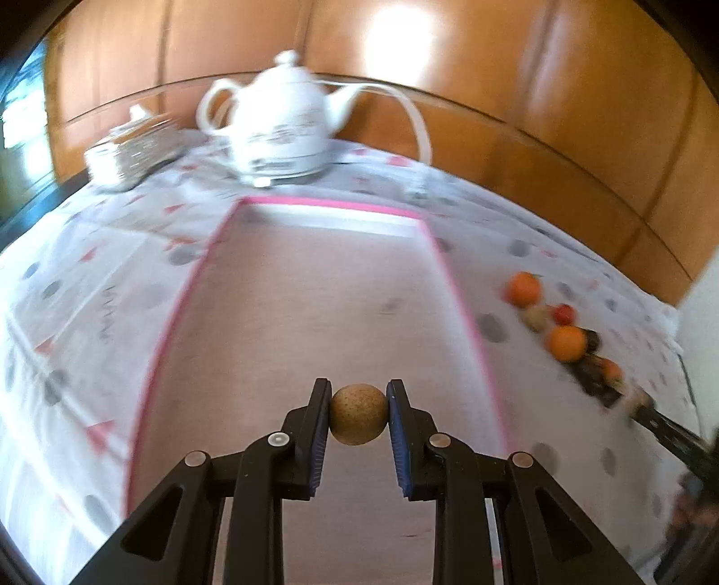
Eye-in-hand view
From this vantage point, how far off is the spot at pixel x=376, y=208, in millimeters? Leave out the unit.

262

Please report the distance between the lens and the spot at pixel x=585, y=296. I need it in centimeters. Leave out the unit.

31.5

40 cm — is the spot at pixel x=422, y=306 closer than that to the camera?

yes

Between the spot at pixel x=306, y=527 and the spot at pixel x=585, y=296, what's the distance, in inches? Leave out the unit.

17.7

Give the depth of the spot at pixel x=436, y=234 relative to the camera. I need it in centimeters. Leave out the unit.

29.4

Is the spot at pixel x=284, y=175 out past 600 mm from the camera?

no

